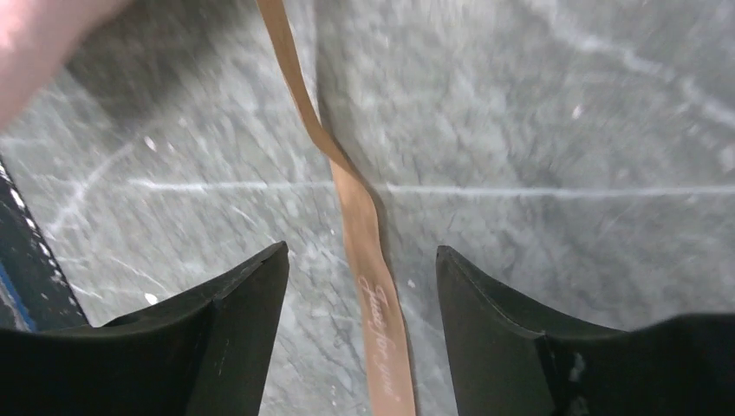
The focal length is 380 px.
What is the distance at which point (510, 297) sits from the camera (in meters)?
0.09

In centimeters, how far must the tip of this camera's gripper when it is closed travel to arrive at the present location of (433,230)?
4.6

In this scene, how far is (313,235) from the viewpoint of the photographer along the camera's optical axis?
201 millimetres

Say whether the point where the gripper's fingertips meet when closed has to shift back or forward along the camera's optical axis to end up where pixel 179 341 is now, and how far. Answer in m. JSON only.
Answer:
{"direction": "back", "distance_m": 0.081}

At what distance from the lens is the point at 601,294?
0.16m

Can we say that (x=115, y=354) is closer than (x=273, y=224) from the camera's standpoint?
Yes

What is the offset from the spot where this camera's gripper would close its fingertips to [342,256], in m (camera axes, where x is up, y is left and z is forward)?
(-0.008, 0.011, 0.049)

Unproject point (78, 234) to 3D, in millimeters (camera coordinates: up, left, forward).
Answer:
(-20, 207, 261)

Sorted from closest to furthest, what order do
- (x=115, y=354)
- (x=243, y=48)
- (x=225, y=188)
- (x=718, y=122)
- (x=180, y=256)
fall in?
(x=115, y=354) < (x=718, y=122) < (x=243, y=48) < (x=225, y=188) < (x=180, y=256)

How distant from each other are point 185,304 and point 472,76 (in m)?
0.14

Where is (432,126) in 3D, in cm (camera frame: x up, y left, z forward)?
(3.6, -2.6, 16.9)

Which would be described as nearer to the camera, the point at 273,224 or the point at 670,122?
the point at 670,122

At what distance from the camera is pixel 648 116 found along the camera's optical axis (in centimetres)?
14.3

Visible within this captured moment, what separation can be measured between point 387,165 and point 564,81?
8.2 cm

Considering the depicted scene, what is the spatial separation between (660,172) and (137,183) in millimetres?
273

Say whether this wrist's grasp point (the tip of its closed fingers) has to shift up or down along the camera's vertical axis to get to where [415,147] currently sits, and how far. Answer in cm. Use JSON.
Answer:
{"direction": "up", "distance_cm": 4.6}

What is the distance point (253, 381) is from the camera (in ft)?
0.36

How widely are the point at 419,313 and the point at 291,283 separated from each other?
0.07 metres

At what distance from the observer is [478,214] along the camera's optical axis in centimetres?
17.2

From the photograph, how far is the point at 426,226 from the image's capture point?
7.11 inches

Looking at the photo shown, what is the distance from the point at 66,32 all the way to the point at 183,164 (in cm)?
7.9

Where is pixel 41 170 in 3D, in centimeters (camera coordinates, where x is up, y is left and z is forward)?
(2.5, 23.0, 25.7)

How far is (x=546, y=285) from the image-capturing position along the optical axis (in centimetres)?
17.0

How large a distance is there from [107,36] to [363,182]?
0.17 meters

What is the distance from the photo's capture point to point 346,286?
0.20 metres

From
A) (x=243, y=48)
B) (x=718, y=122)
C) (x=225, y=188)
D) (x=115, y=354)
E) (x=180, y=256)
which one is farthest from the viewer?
(x=180, y=256)

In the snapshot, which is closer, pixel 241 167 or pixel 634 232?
pixel 634 232
